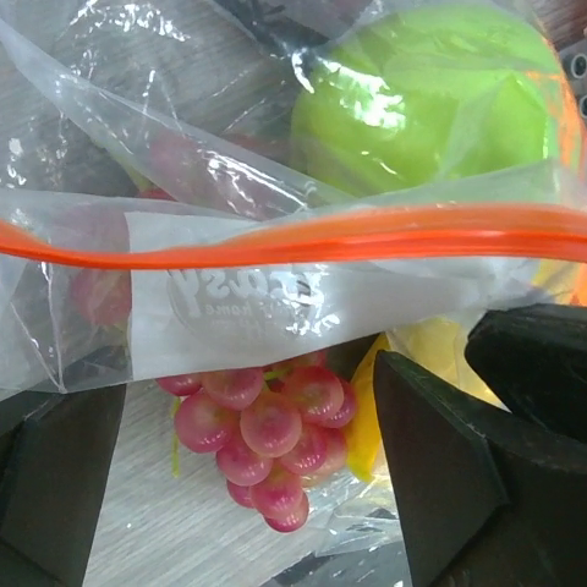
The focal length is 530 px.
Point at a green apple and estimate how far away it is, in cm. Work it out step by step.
Pixel: (438, 84)
Edges: (292, 122), (561, 69)
Span in pixels = sqrt((561 - 292)^2 + (122 - 69)^2) = 274 px
Physical span: about 6.7 cm
Depth = focal length * physical span / span in pixels = 530 * 6.7 / 274 = 13.0 cm
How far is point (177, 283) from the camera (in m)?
0.096
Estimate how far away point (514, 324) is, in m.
0.098
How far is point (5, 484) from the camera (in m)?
0.080
